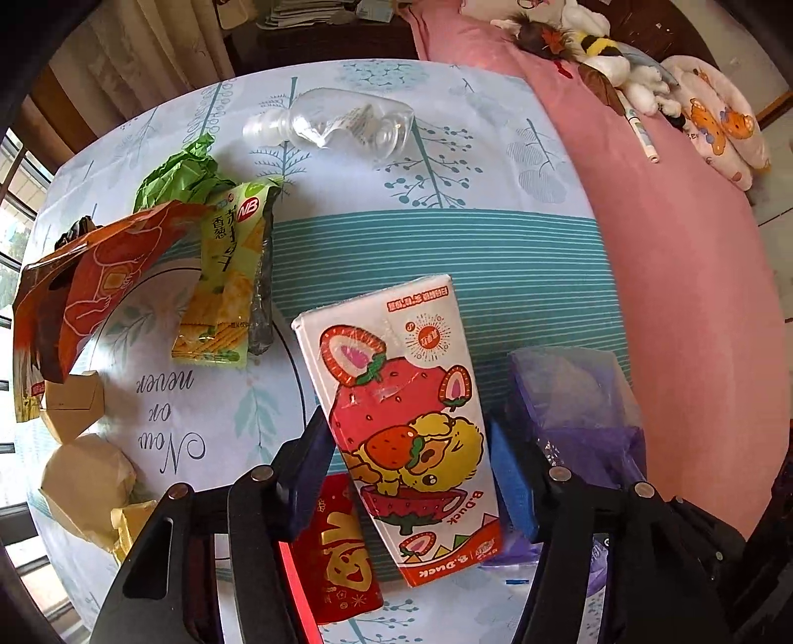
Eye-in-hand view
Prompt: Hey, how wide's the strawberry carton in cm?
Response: 4.9

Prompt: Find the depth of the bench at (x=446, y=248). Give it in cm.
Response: 17.7

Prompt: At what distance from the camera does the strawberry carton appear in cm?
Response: 9.3

